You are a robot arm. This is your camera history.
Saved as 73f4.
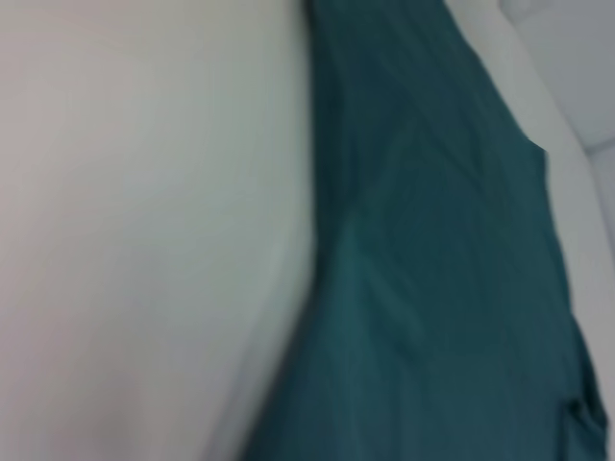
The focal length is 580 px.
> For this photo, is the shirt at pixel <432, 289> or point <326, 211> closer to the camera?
point <326, 211>
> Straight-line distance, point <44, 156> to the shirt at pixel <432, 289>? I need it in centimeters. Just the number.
28.7
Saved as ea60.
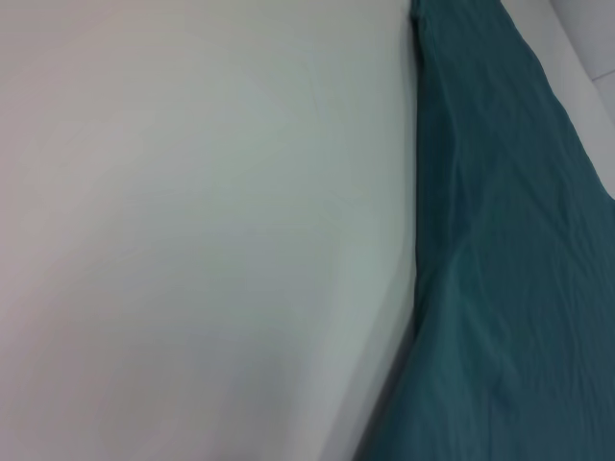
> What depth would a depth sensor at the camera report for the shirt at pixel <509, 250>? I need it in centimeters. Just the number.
43.1
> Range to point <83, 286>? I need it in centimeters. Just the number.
16.0
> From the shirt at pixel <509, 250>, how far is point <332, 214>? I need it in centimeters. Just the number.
21.4
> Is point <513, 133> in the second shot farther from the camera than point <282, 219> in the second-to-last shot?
yes
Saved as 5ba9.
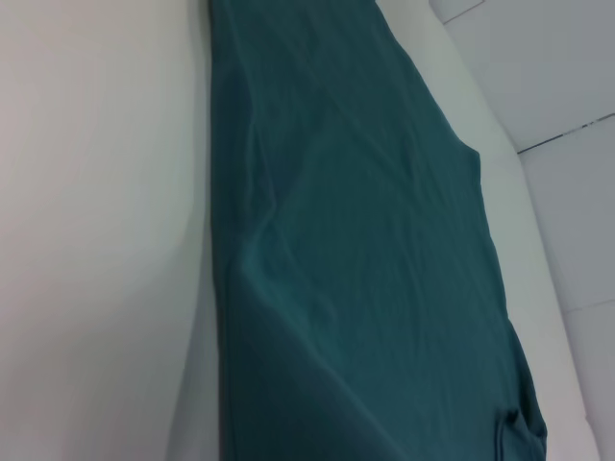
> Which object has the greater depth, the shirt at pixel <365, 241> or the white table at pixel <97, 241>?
shirt
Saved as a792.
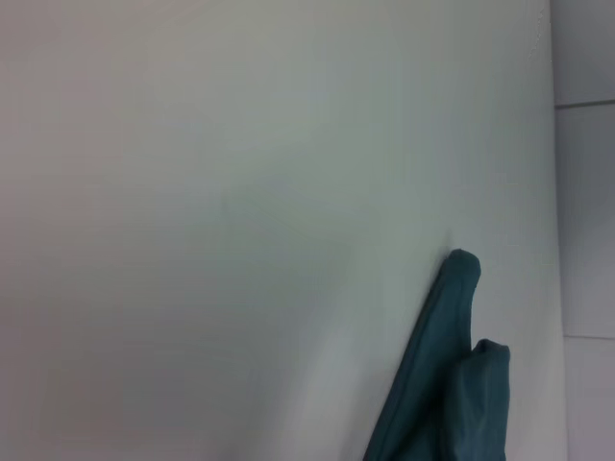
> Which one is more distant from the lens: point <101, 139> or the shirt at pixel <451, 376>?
shirt at pixel <451, 376>
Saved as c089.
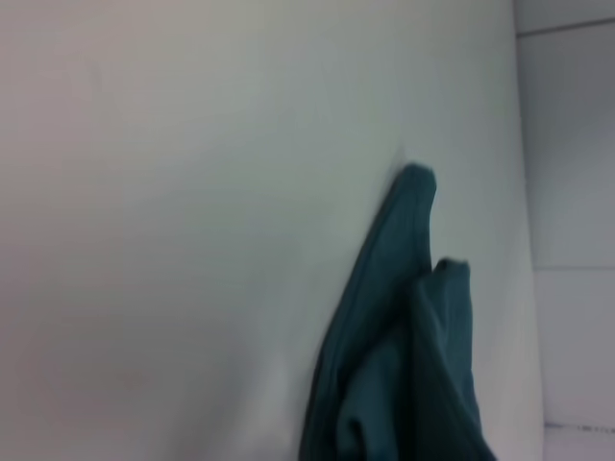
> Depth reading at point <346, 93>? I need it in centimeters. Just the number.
23.1
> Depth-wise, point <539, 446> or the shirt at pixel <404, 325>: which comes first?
shirt at pixel <404, 325>
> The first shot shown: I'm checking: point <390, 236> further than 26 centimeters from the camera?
yes
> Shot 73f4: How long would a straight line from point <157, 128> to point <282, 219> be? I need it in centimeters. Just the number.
8.2
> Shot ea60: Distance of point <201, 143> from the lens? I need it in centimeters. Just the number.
21.4
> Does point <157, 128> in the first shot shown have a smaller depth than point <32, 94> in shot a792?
no
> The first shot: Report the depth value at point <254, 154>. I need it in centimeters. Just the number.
30.3
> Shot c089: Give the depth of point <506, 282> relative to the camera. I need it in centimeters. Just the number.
66.1
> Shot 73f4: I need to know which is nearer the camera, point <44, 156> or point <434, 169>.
point <44, 156>
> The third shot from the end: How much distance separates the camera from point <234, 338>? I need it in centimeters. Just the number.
25.6
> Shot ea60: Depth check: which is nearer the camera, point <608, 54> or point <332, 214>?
point <332, 214>
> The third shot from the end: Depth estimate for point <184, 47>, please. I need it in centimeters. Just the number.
31.3
